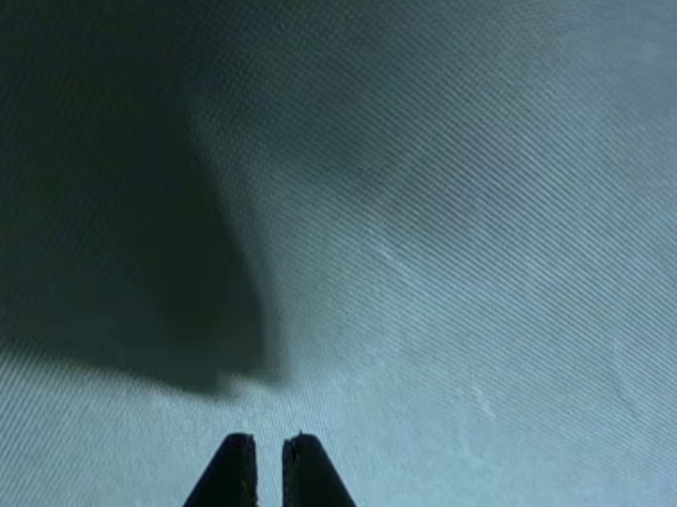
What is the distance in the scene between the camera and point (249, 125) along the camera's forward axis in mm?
91

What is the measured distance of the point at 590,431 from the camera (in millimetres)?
136

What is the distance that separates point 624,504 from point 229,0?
14.7cm

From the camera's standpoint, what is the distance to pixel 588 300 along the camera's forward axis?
0.123m

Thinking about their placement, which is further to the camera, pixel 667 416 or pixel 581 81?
pixel 667 416

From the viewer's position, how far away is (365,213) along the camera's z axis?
4.03 inches

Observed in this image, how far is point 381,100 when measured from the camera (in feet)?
0.316

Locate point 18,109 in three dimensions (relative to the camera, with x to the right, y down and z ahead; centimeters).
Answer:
(-4.7, -2.1, 8.0)

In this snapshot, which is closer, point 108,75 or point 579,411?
point 108,75

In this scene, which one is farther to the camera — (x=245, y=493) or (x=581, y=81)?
(x=581, y=81)

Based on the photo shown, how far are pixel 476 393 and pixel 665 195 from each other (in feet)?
0.175

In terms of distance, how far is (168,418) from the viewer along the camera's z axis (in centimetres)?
10.5

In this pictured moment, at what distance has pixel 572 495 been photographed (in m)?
0.142

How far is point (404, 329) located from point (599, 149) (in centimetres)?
4.8

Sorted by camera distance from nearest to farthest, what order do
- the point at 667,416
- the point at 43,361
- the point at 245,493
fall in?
the point at 245,493 → the point at 43,361 → the point at 667,416

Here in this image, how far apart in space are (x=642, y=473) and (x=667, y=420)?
0.050ft

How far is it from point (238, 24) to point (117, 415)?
71mm

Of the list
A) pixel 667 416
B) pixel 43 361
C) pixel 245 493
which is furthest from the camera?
pixel 667 416

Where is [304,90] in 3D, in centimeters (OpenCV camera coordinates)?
(-0.6, -2.6, 9.2)

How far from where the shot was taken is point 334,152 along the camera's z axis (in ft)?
0.318

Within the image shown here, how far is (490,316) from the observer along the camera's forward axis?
117 millimetres

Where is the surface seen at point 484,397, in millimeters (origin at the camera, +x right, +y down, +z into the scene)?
(30, 30, 124)
